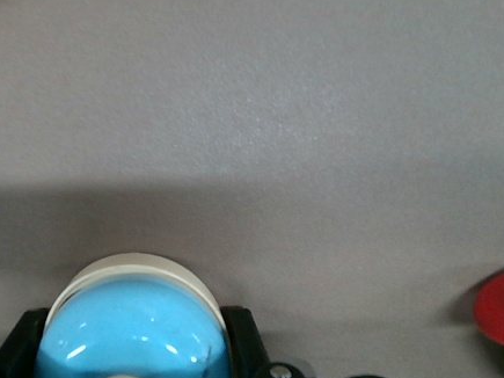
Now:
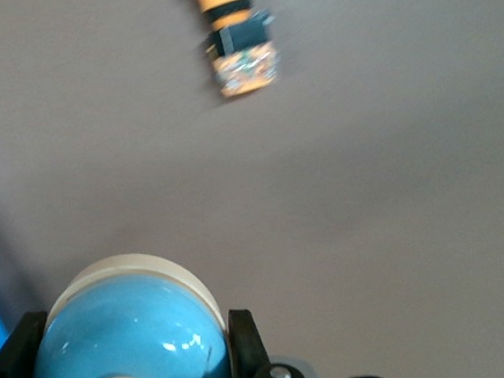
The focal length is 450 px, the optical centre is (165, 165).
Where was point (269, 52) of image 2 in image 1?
out of view
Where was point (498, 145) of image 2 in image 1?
out of view
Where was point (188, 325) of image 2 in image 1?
moved
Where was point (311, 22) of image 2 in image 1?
out of view
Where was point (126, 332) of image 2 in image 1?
moved
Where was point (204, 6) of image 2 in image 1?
out of view
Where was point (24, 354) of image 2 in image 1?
on the gripper
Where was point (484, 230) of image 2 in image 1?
out of view
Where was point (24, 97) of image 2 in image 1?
out of view
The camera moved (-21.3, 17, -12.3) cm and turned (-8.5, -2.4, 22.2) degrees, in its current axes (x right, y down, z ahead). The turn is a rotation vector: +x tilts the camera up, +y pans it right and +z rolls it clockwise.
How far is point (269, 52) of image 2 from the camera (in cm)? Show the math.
Match in image 1: out of view, so can't triangulate
Depth by eye ≈ 26.4 cm
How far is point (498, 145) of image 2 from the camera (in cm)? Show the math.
Match in image 1: out of view, so can't triangulate
Depth by eye ≈ 29.9 cm
